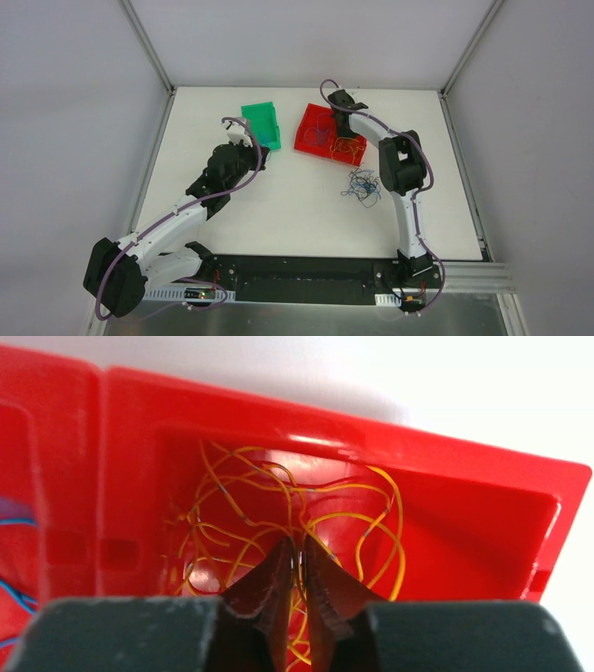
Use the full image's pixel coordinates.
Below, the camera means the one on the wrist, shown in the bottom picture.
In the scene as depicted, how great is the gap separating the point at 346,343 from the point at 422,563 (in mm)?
100

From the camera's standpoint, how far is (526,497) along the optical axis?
0.276ft

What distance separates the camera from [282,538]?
137 mm

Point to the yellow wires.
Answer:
[371, 532]

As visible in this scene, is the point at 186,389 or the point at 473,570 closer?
the point at 186,389

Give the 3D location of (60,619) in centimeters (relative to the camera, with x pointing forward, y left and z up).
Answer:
(3.1, 2.3, -1.1)

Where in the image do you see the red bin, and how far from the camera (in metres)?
(457, 472), 0.071 metres

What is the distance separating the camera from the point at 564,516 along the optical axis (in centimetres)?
8.3

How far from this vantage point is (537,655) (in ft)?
0.093

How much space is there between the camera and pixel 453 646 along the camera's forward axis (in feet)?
0.098

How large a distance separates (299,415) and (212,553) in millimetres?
92

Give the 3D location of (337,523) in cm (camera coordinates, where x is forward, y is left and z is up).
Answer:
(14.3, -1.8, -0.9)

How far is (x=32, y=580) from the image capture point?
129mm

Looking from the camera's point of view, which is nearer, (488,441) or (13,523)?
(13,523)

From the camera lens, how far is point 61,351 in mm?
114

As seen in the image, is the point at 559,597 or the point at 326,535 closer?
the point at 326,535

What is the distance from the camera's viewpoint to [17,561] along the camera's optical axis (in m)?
0.126

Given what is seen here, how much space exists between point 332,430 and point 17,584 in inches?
5.72

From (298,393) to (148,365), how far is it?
6.1 centimetres
